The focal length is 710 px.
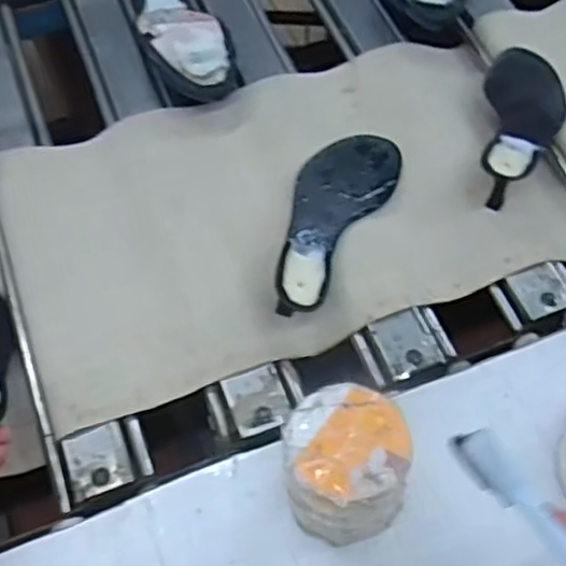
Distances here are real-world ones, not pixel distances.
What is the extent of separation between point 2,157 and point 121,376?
0.28m

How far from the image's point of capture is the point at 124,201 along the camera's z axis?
67.9cm

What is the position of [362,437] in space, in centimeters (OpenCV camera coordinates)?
(4.8, 9.3, 42.4)

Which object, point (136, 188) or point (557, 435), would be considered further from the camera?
point (136, 188)

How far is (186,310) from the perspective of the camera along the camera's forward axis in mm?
616

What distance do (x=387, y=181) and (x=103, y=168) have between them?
271 mm

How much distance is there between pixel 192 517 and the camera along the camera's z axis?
48.2 cm

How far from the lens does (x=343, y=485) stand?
40.6cm

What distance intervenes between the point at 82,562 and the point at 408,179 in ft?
1.45

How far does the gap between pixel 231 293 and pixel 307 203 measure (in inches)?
4.15

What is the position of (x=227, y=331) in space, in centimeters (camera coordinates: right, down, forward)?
(-4.7, 4.2, 60.4)

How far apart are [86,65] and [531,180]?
1.570 feet

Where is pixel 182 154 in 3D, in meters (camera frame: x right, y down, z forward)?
(-0.097, -0.123, 0.705)

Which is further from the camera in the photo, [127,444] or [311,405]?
[127,444]

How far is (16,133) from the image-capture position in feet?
2.41

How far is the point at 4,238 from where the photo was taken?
0.67 m

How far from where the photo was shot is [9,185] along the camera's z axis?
2.289 ft

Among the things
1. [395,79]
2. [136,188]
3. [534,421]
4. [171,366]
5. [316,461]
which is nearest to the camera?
[316,461]

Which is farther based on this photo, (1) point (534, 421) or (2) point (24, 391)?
(2) point (24, 391)

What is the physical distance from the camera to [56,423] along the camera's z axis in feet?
1.85

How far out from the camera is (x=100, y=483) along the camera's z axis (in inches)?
21.11

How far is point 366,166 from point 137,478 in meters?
0.35

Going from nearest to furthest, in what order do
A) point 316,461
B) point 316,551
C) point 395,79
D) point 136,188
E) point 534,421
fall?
point 316,461 → point 316,551 → point 534,421 → point 136,188 → point 395,79
